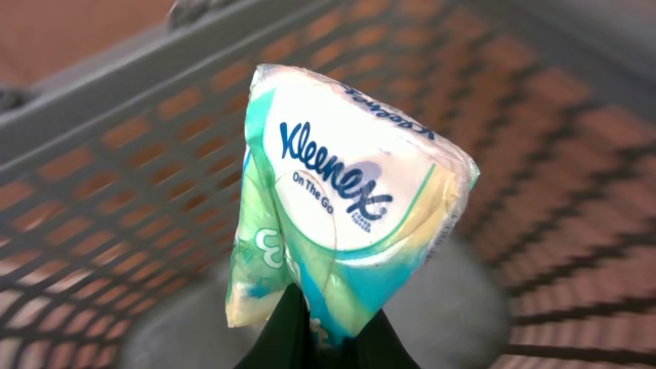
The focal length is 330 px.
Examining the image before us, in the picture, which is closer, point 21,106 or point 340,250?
point 340,250

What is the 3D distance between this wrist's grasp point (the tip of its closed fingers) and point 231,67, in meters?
0.168

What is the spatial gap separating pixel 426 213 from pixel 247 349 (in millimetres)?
322

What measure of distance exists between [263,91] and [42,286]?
0.884ft

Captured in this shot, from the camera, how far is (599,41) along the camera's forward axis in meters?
0.154

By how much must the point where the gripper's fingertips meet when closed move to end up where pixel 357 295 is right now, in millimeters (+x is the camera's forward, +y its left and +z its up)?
(-26, -7, 11)

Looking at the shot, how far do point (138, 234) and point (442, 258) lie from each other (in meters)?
0.288

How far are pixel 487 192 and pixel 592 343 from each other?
0.395 feet

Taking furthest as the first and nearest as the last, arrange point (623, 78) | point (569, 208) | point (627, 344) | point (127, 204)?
point (127, 204), point (569, 208), point (627, 344), point (623, 78)

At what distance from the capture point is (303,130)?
7.5 cm

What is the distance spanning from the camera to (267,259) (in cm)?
10.0

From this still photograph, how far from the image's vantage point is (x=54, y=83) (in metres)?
0.172

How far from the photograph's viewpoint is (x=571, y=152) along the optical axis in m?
0.194

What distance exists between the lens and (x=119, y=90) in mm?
181

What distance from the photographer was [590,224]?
0.677 ft

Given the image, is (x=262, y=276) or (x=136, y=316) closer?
(x=262, y=276)

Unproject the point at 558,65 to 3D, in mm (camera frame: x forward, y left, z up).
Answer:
(174, -121, 64)

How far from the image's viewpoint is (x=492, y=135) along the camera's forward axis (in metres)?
0.238

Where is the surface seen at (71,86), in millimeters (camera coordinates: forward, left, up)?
(170, 133, 51)

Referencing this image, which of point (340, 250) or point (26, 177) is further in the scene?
point (26, 177)

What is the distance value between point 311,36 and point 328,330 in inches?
8.01

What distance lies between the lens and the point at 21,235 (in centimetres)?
20.7

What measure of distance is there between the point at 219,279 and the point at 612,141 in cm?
34.9

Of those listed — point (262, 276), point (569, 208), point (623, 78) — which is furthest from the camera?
point (569, 208)

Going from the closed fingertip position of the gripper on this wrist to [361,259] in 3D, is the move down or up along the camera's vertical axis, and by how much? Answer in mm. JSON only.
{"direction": "up", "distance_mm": 19}

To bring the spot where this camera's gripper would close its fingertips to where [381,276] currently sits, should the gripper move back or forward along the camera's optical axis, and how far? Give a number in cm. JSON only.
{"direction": "back", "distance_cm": 2.8}

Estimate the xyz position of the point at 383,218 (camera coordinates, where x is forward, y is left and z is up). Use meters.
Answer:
(0.066, -0.011, -0.007)
